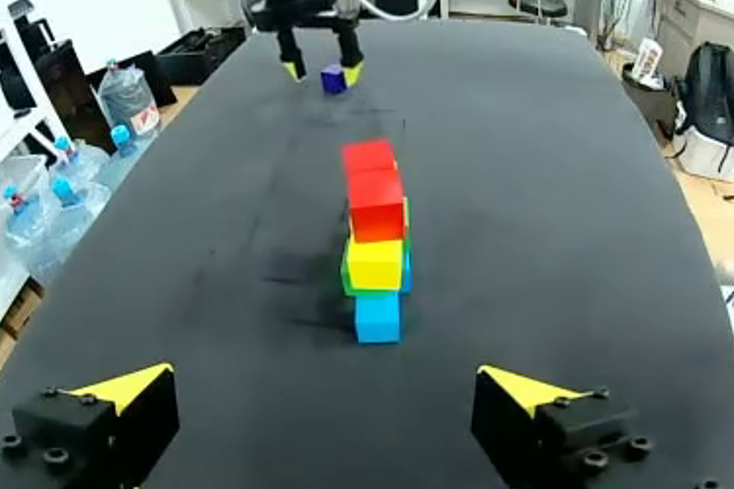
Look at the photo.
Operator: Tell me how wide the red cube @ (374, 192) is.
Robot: 3.1 centimetres
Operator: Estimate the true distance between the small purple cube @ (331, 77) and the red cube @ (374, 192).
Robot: 36.2 centimetres
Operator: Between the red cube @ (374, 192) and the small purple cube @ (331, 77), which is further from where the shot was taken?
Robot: the small purple cube
